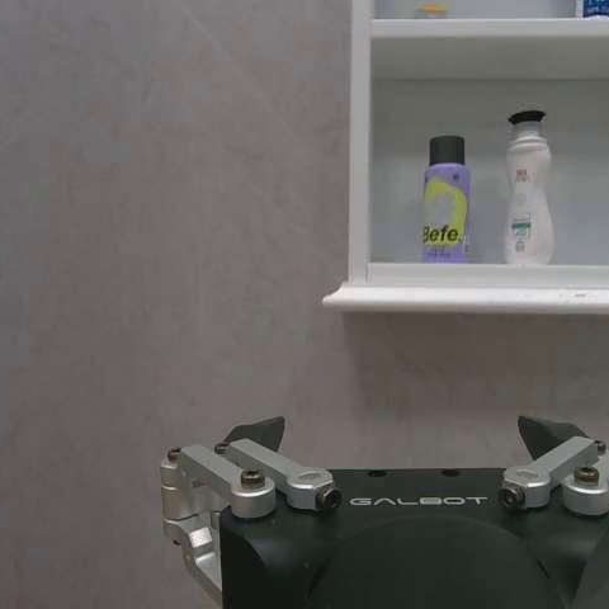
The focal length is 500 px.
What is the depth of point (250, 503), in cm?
12.9
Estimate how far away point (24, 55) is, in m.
0.58
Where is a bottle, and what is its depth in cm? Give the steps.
Pixel: (530, 231)
Edges: (529, 111), (529, 264)
Size in pixels = 264 - 111 = 153 px
Actual size ≈ 14.5 cm
Depth = focal length · actual size / size in pixels = 500 · 14.5 / 153 = 47.4 cm
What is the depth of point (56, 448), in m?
0.60
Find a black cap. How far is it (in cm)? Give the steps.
Pixel: (445, 146)
Edges: (430, 150), (464, 150)
Size in pixels = 464 - 430 = 34 px
Actual size ≈ 3.2 cm
Depth = focal length · actual size / size in pixels = 500 · 3.2 / 34 = 47.1 cm
